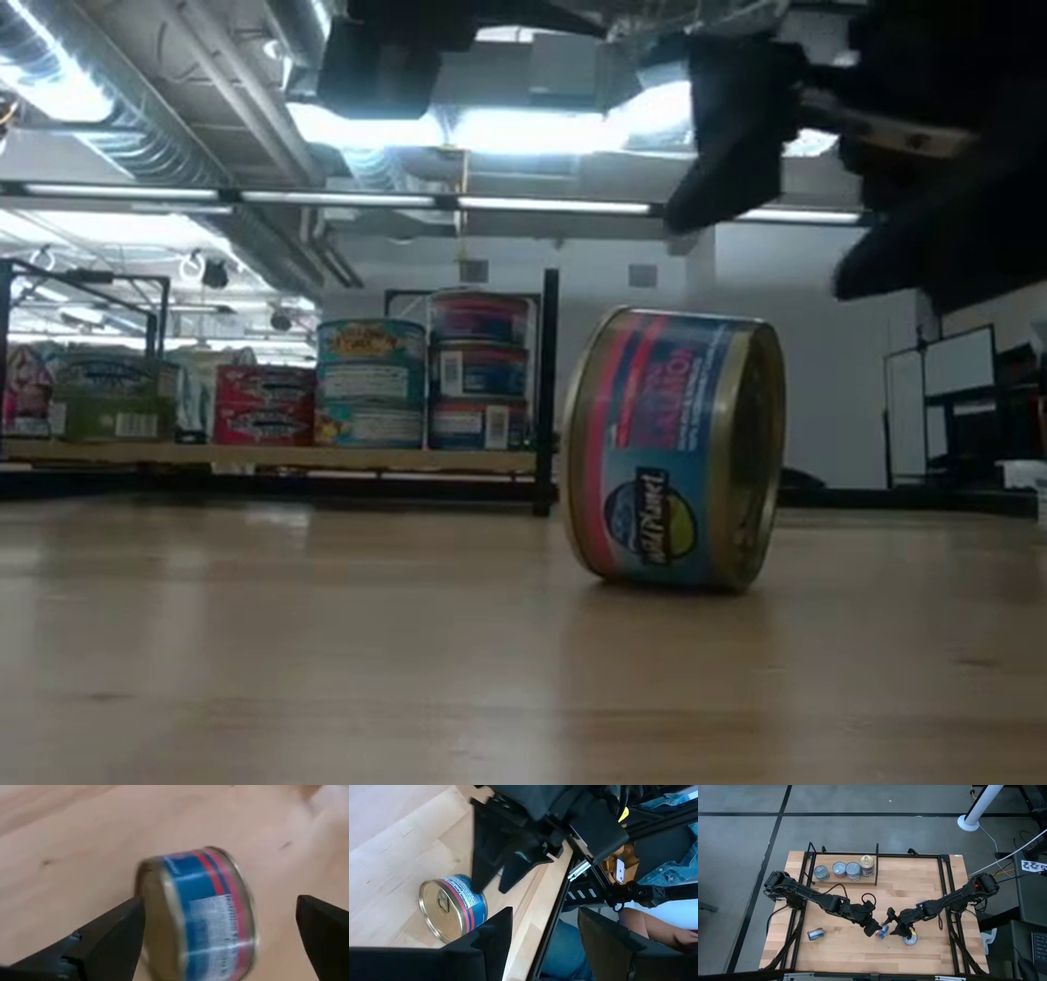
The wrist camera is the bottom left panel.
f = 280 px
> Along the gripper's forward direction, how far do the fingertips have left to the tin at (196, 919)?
1.7 cm.
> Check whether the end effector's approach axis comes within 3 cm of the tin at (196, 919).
Yes.
